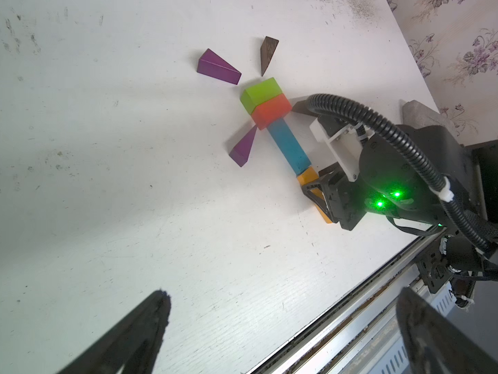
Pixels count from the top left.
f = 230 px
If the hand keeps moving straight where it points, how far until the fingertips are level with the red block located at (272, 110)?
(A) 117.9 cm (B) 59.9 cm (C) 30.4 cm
(C) 30.4 cm
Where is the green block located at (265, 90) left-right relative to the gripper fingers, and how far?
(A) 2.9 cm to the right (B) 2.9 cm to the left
(B) 2.9 cm to the left
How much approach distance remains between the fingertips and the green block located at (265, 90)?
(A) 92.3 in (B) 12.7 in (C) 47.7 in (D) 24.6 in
(B) 12.7 in
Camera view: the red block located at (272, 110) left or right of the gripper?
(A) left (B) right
(A) left
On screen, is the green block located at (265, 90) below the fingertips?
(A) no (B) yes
(A) no
